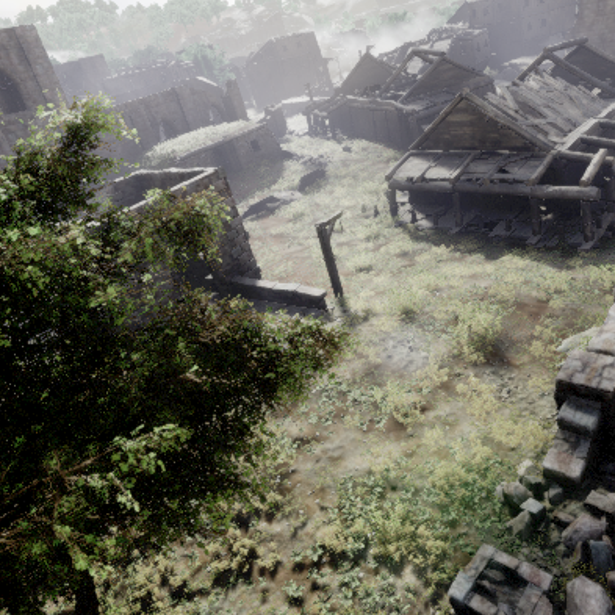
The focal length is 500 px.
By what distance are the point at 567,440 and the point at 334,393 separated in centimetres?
654

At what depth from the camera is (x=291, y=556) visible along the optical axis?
36.5 feet

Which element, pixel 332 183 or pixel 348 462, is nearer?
pixel 348 462

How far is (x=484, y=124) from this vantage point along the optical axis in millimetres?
23725

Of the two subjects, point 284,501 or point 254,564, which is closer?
point 254,564

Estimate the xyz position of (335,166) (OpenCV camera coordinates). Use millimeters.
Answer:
(2228, -10708, 36975)

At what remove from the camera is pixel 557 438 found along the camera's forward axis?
37.0 ft

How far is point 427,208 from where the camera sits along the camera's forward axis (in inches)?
1119

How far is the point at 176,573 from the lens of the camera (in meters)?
11.6

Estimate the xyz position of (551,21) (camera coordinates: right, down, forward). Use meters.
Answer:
(30.96, -36.46, 57.08)

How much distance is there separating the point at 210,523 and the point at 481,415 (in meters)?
7.34

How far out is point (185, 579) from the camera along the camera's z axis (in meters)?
11.4

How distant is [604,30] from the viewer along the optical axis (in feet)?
143

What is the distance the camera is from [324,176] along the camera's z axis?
3574cm

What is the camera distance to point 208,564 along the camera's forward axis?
11580 mm

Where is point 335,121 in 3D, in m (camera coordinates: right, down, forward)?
(3.00, -19.21, 49.89)

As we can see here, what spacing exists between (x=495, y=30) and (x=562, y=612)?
68.9 m

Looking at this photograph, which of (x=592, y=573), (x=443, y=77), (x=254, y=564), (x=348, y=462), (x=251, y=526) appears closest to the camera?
(x=592, y=573)

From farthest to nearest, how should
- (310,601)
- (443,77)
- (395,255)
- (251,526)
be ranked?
(443,77)
(395,255)
(251,526)
(310,601)

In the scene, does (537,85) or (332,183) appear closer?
(537,85)

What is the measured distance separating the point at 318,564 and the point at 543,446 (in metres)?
6.08

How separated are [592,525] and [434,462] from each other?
3.90 metres

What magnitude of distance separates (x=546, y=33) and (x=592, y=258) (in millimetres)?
53569
